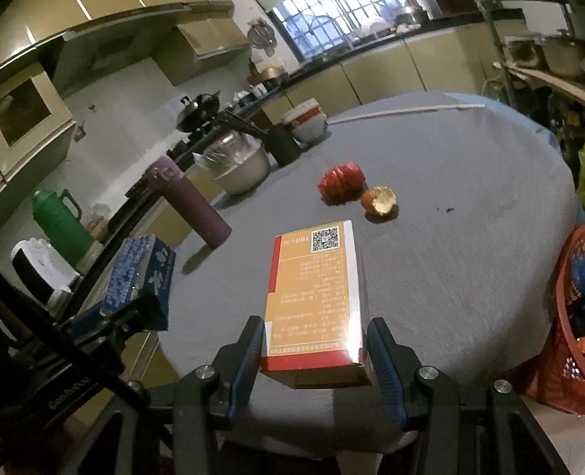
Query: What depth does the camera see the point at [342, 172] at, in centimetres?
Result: 37.6 centimetres
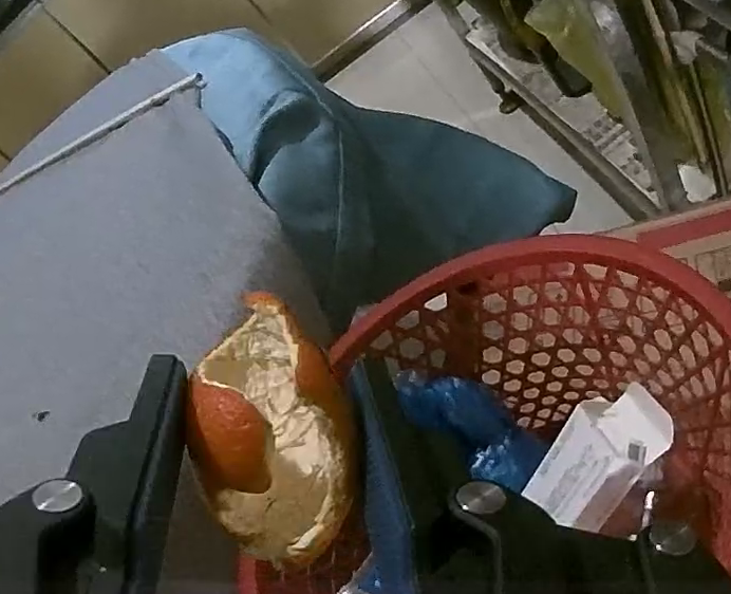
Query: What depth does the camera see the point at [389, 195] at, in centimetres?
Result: 43.1 centimetres
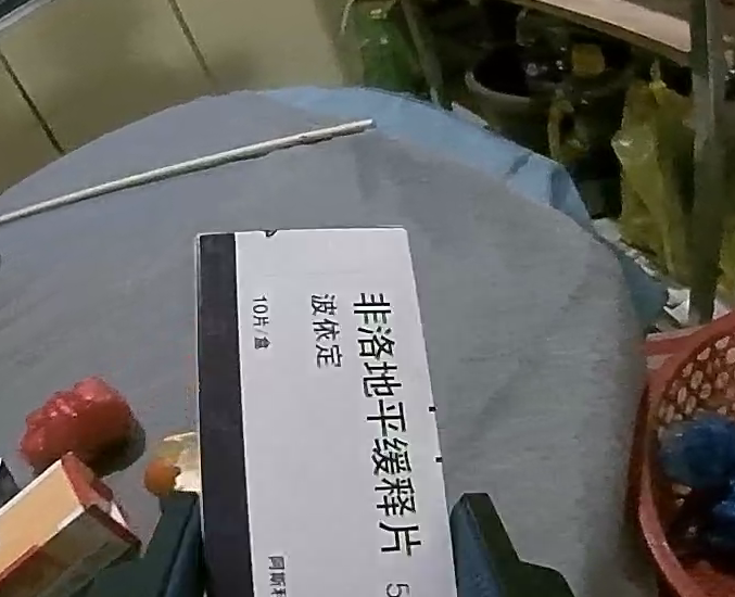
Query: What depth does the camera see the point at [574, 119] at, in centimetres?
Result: 89.1 centimetres
